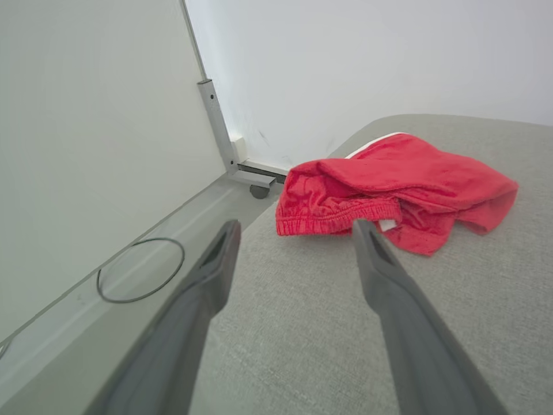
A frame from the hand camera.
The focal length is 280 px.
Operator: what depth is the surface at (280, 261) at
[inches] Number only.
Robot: 10.4
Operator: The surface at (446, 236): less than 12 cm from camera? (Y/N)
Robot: N.
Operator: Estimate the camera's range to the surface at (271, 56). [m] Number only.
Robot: 0.742
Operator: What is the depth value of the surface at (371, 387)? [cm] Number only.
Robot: 17.1
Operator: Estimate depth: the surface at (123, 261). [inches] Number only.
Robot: 32.0
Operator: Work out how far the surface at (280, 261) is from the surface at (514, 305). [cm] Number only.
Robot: 18.4
